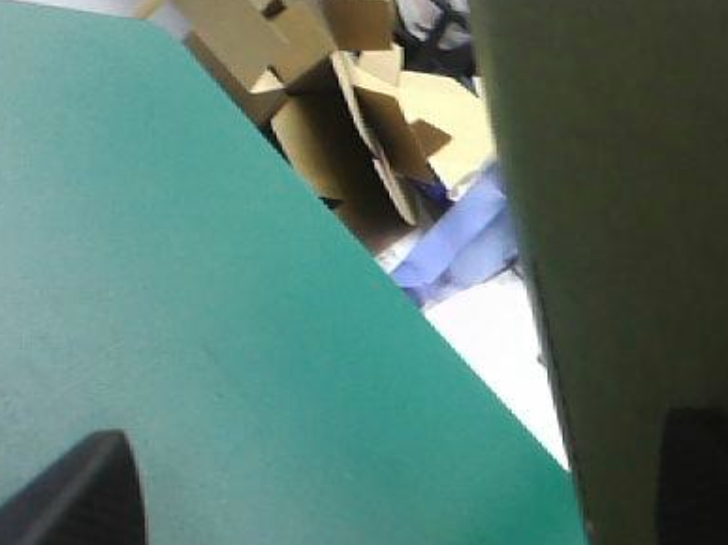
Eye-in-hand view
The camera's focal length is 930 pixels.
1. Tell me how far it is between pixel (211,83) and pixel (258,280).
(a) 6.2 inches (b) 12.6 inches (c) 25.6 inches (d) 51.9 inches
b
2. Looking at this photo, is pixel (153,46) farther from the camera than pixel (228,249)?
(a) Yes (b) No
a
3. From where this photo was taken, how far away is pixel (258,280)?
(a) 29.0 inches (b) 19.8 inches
a
